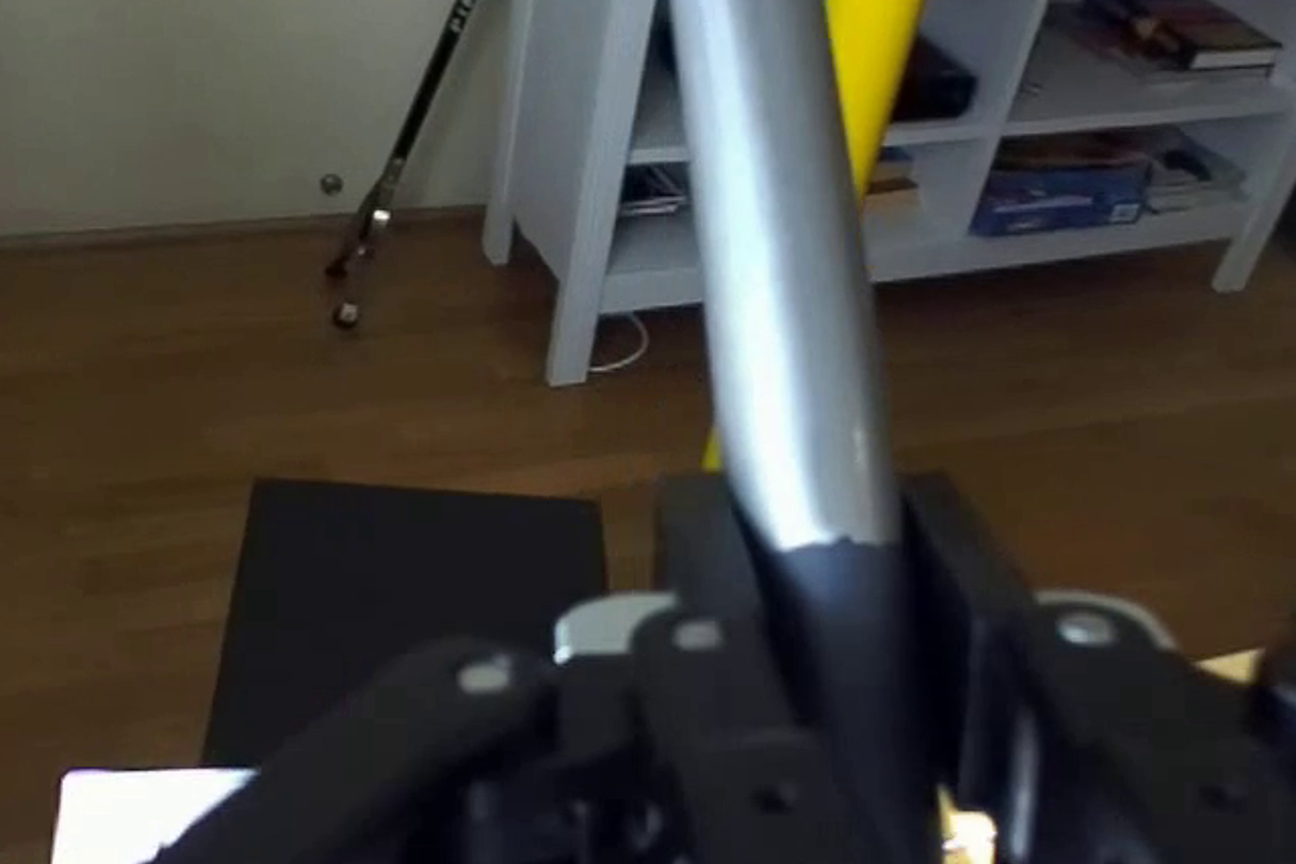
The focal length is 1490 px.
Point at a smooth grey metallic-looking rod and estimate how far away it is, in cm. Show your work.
Location: (792, 340)
Edges: (686, 131), (836, 110)
Span in the image = √((836 - 686)² + (131 - 110)²) = 151 px
True span ≈ 1.6 cm
Depth = focal length × true span / span in the image = 1490 × 1.6 / 151 = 15.8 cm
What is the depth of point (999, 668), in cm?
13.0
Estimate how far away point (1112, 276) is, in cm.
232.1
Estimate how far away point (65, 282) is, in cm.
201.0
